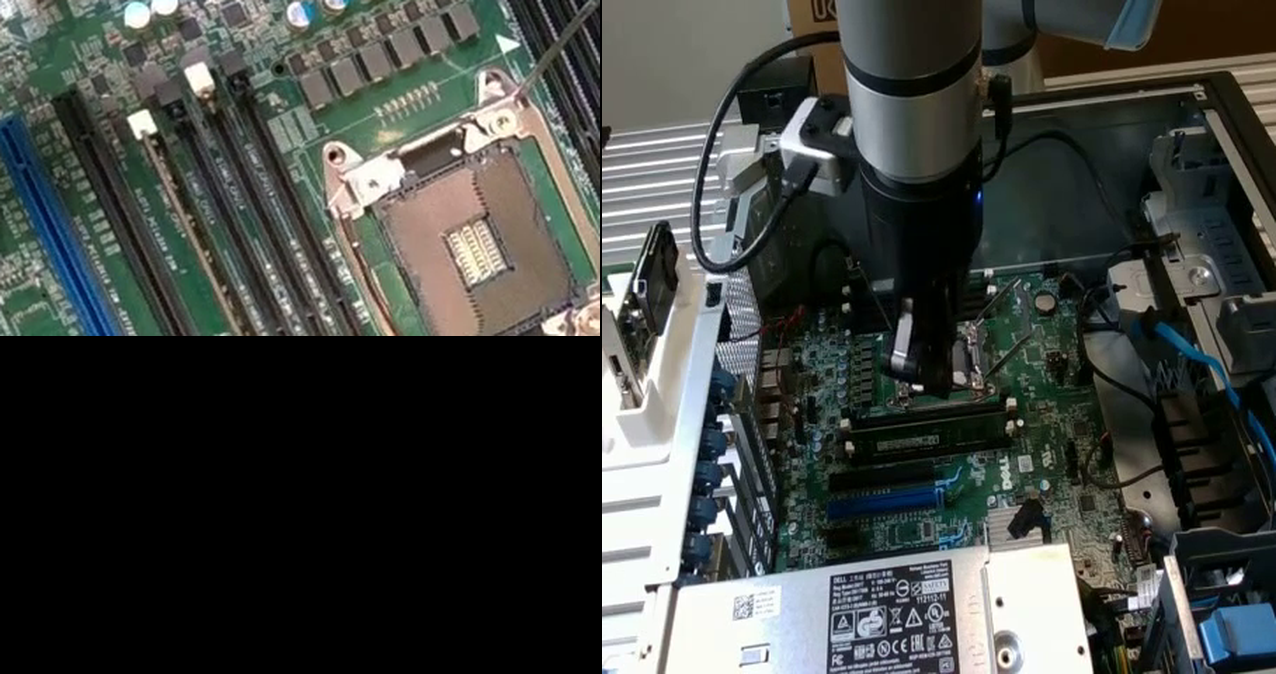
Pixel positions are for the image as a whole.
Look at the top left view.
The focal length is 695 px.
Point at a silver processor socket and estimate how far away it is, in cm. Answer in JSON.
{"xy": [477, 251], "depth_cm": 22.3}
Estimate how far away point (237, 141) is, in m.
0.215
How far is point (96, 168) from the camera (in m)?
0.207
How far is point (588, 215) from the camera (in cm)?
22.6
